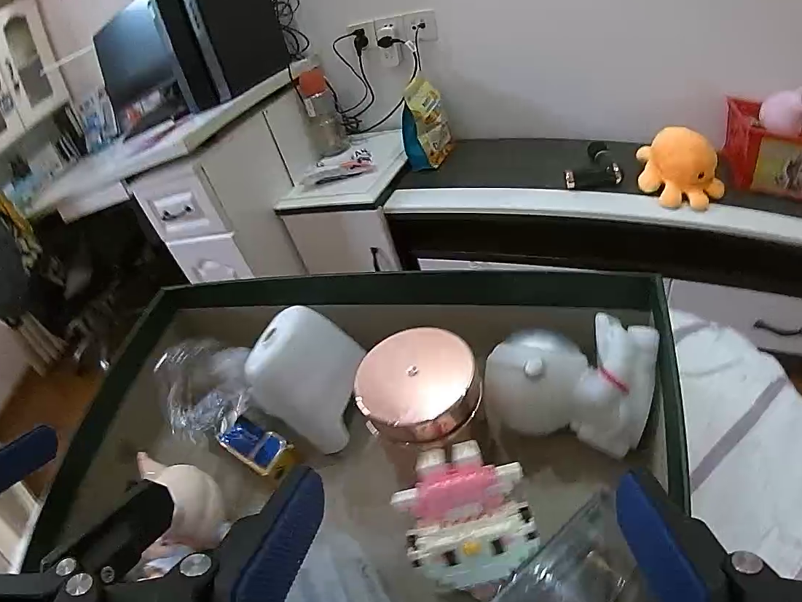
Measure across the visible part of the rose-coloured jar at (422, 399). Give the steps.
Physical span: about 4.1 cm
Edge pixels: (368, 425), (479, 374)
Span in pixels = sqrt((479 - 368)^2 + (425 - 374)^2) = 122 px
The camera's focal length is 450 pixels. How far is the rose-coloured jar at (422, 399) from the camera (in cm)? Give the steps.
Distance = focal length * physical span / span in pixels = 450 * 4.1 / 122 = 15.1 cm
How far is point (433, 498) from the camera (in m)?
0.14
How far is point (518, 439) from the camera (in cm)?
18.9
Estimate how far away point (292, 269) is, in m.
1.12
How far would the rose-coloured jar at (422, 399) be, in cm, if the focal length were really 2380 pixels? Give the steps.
Distance = focal length * physical span / span in pixels = 2380 * 4.1 / 122 = 80.0 cm
